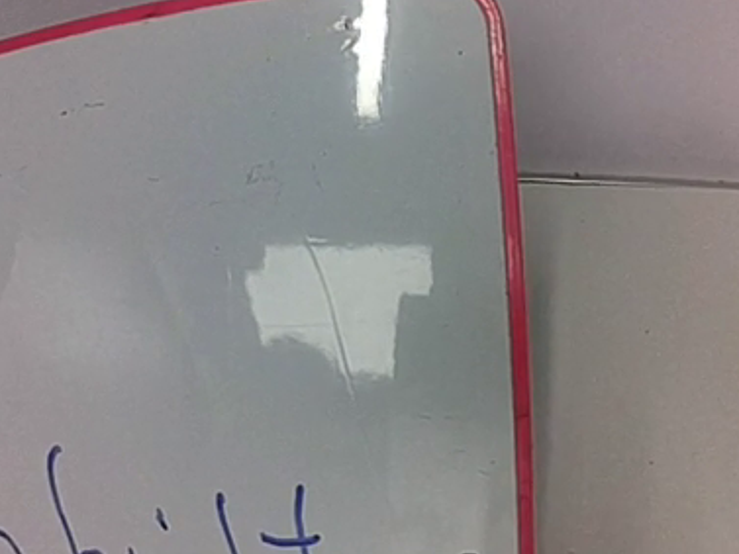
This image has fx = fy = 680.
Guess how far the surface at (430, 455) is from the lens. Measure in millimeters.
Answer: 241 mm.
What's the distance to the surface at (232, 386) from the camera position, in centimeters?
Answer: 24.5 cm.
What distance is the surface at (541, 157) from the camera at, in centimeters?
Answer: 57.6 cm.
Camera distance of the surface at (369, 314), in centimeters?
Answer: 23.9 cm.
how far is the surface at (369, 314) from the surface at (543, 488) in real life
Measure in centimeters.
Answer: 17.4 cm.
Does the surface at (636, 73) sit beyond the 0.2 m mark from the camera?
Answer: Yes.
